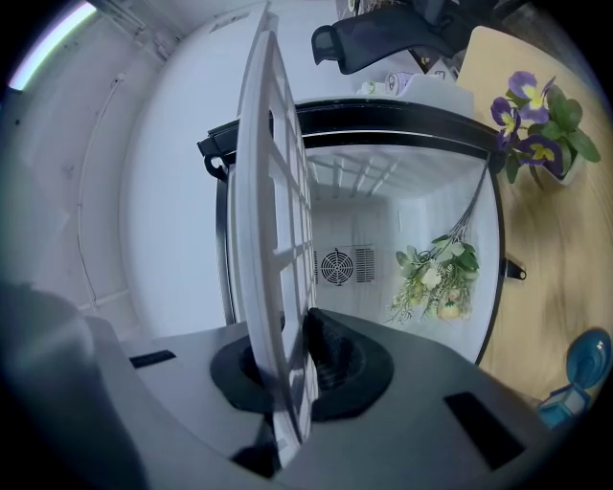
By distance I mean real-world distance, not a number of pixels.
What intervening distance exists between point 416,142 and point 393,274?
0.320m

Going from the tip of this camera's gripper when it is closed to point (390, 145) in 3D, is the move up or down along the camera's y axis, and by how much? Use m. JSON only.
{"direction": "up", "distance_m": 0.177}

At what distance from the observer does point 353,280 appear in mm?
370

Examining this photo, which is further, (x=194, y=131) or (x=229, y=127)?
(x=194, y=131)

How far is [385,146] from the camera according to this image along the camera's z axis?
153 millimetres

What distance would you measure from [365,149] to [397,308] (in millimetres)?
299

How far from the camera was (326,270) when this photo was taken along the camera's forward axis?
377mm

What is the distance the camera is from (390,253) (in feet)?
1.161

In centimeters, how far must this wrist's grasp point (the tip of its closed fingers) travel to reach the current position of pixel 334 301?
30.7

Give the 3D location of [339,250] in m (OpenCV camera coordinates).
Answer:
(0.085, 0.022, 0.371)

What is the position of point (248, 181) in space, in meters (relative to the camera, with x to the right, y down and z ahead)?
(-0.022, -0.023, 0.050)

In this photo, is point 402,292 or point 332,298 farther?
point 332,298

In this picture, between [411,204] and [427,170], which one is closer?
[427,170]

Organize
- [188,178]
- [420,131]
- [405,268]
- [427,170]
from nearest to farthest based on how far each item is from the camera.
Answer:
[420,131], [427,170], [405,268], [188,178]

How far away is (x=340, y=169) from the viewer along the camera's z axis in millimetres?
207

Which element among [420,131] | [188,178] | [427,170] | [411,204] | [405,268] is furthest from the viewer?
[188,178]

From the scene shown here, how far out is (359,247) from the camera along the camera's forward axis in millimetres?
364

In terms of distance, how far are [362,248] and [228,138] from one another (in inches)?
14.10

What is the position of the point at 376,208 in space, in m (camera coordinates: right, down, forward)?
(0.183, -0.088, 0.353)

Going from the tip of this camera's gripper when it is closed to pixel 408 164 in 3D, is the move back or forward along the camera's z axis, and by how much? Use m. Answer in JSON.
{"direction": "forward", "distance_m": 0.072}

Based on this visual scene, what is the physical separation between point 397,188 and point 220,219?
34.3 cm

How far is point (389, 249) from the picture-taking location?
0.354 meters

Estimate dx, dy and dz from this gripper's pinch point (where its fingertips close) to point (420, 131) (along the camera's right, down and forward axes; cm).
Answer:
(14.8, -19.0, 1.8)

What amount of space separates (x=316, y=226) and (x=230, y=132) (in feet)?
0.923

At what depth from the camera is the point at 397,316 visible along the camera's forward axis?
259 millimetres

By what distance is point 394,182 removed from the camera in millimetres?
248

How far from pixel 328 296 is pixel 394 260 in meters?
0.204
